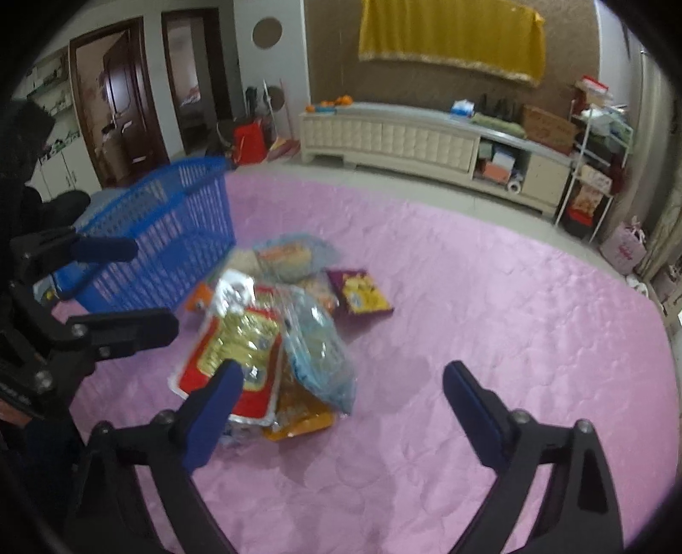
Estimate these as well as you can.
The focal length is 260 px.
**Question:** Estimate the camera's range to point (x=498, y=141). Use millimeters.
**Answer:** Roughly 1079 mm from the viewpoint.

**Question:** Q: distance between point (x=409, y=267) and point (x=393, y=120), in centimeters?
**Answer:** About 129.7 cm apart.

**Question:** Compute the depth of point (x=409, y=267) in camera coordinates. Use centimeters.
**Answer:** Its depth is about 31.0 cm.

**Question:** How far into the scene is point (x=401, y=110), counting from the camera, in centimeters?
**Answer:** About 122.4 cm.

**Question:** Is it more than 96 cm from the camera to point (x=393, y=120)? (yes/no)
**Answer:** yes

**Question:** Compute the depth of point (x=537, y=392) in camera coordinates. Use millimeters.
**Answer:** Roughly 189 mm.

